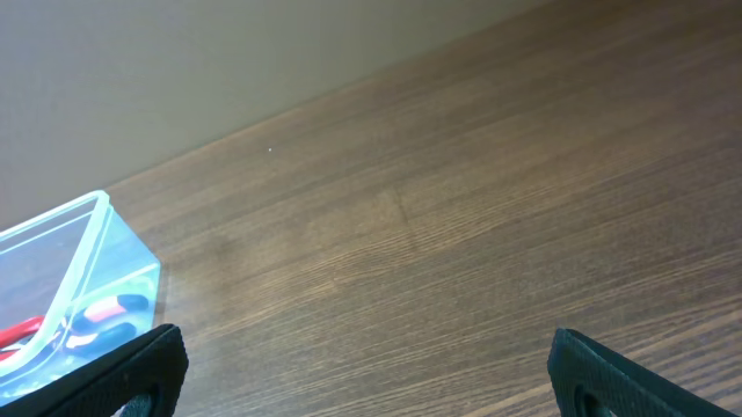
Straight-line range from the fingertips to the container at 78,264: 27.1 cm.
